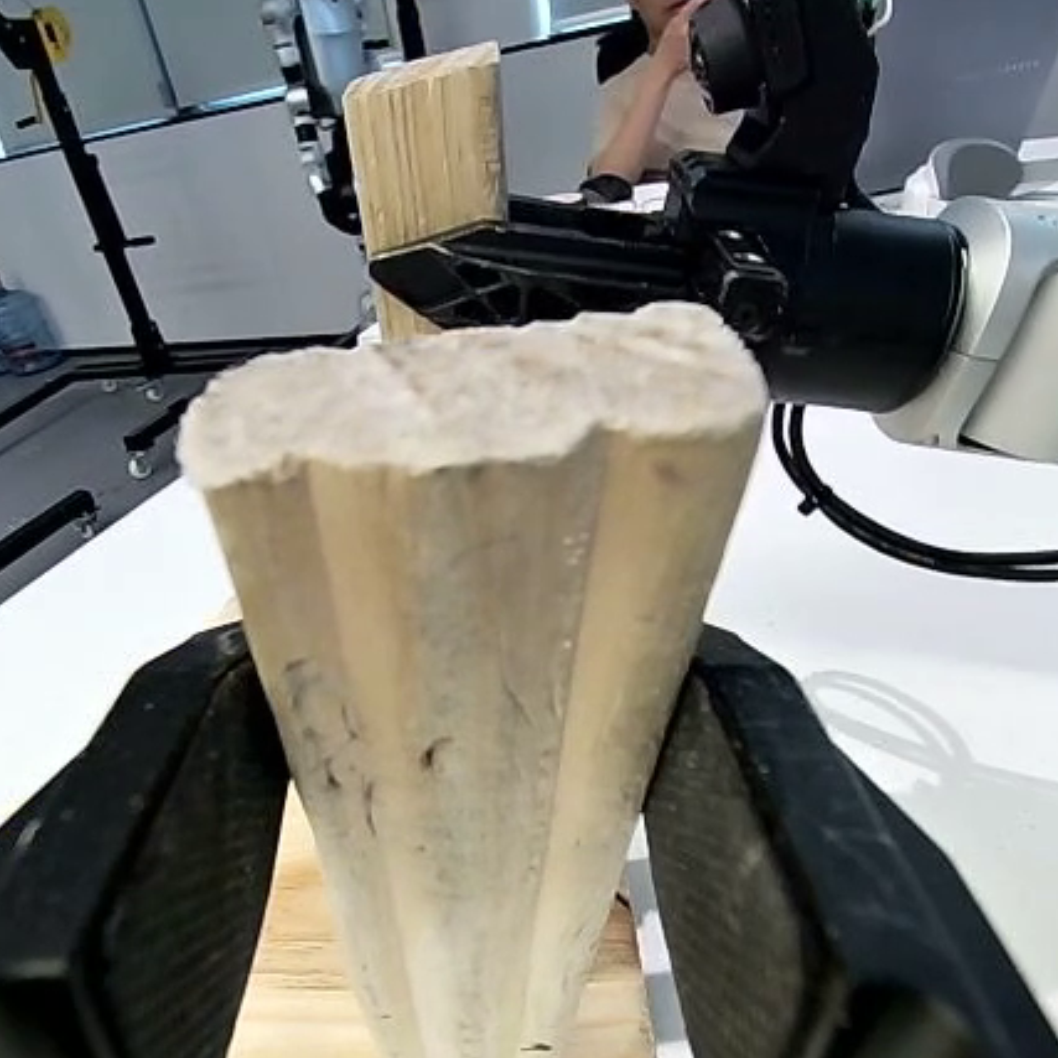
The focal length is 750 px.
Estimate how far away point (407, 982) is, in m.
0.10
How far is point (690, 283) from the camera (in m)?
0.18
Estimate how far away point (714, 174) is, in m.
0.18
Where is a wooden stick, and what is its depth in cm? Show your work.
Position in the image: (422, 117)
Opposite edges: (352, 162), (501, 139)
Apparent span = √((501 − 352)² + (162 − 139)²) = 151 px
Actual span ≈ 3.7 cm
Distance from the camera = focal length × actual span / apparent span = 750 × 3.7 / 151 = 18.4 cm
